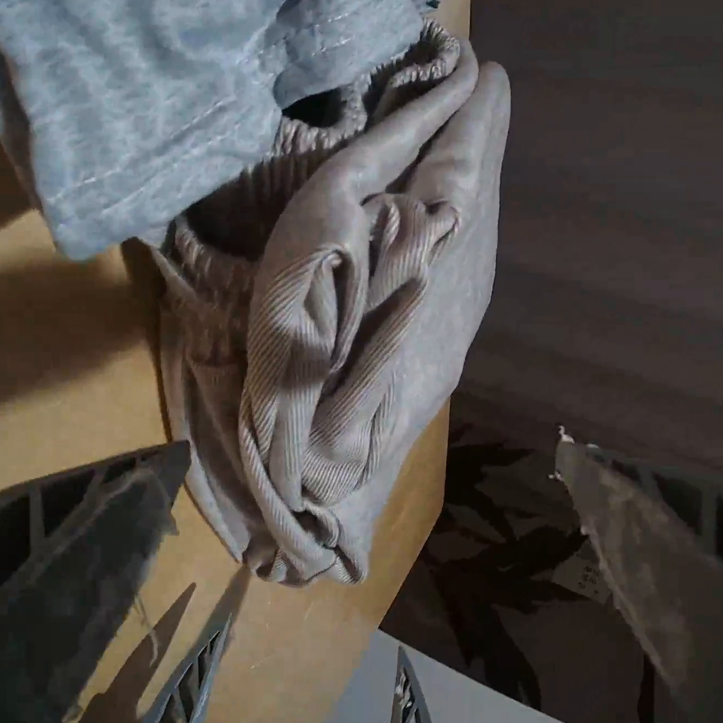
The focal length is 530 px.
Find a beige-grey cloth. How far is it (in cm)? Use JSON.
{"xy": [330, 282], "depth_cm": 13.3}
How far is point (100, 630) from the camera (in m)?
0.076
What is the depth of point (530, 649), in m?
1.091
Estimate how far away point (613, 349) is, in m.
1.052
